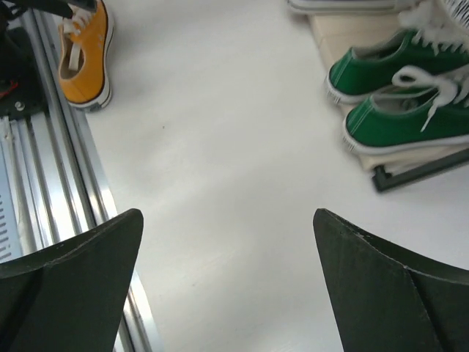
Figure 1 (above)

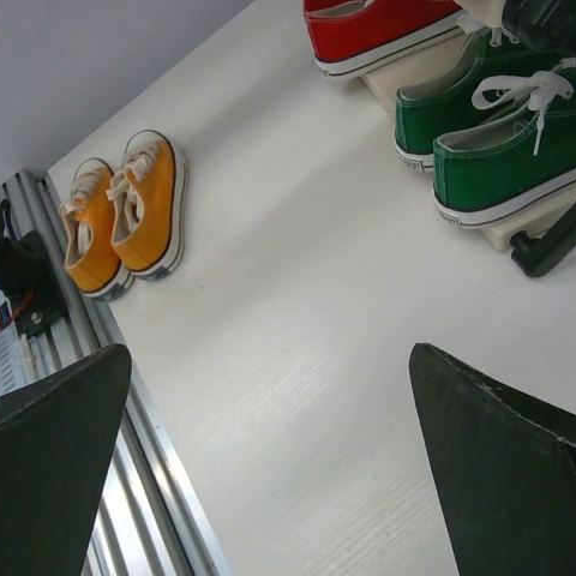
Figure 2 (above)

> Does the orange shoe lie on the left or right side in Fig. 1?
Left.
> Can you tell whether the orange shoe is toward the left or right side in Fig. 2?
Left.
